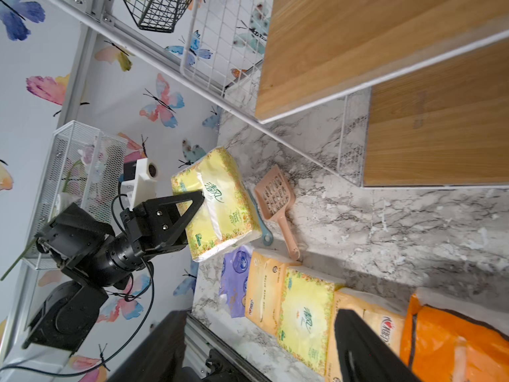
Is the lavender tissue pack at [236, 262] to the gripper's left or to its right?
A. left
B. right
A.
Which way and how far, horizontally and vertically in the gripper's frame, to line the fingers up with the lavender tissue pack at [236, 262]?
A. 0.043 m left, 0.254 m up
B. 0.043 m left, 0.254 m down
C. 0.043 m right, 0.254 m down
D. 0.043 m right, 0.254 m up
B.
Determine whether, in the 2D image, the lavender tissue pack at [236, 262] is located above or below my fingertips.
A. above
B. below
A.
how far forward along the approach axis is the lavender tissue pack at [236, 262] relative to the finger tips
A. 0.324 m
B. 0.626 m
A.
